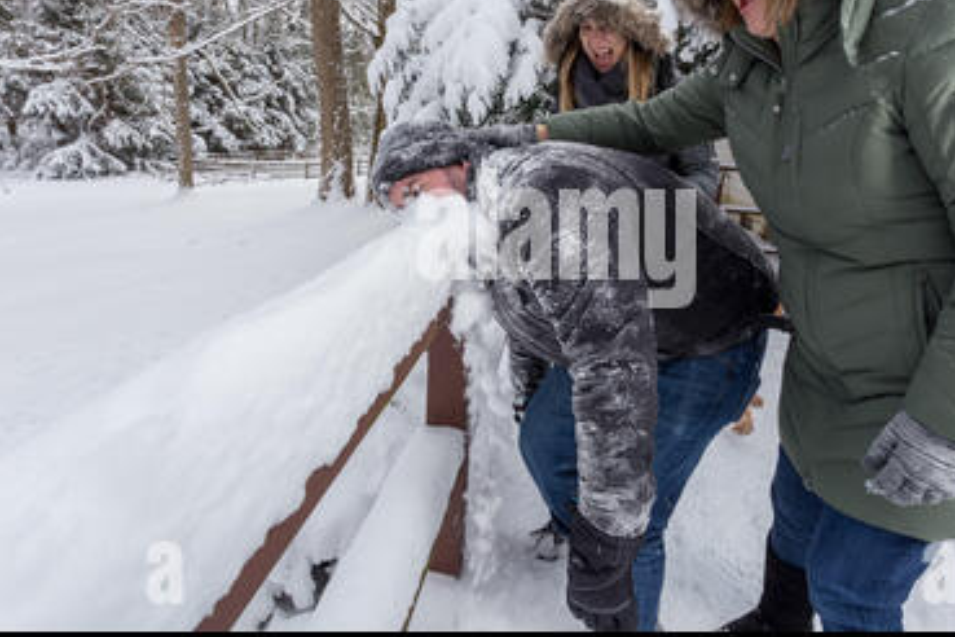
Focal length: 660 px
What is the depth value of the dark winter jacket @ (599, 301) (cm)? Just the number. 98.1
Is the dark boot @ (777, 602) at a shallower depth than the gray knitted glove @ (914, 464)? no
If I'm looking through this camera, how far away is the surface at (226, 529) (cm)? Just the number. 63.3
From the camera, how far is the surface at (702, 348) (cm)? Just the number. 123.8
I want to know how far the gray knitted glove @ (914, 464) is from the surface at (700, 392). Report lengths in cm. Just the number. 38.8
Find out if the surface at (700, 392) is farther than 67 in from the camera no
